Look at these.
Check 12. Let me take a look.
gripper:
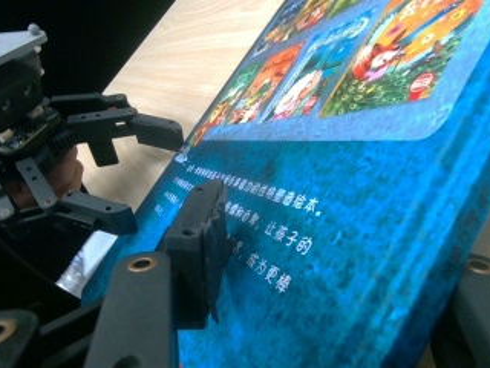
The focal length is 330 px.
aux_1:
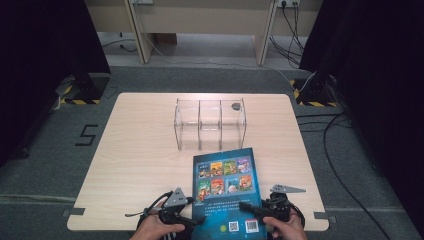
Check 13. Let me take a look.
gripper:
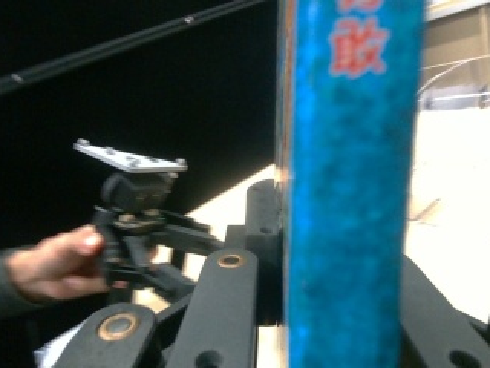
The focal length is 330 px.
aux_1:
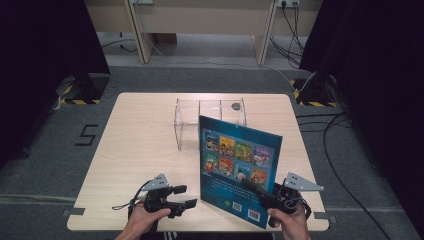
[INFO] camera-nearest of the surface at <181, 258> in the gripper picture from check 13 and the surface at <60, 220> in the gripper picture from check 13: the surface at <181, 258> in the gripper picture from check 13
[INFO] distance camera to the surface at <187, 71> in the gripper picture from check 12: 34.9 cm
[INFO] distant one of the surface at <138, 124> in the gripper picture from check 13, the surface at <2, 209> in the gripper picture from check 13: the surface at <138, 124> in the gripper picture from check 13
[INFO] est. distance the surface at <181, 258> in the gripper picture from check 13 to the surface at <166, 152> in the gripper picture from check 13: 99.2 cm
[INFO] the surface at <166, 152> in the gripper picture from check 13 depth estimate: 126.8 cm
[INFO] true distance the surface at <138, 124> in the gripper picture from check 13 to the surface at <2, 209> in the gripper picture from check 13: 49.0 cm
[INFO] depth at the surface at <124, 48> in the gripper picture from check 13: 114.8 cm
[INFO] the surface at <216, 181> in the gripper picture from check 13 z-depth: 138.8 cm
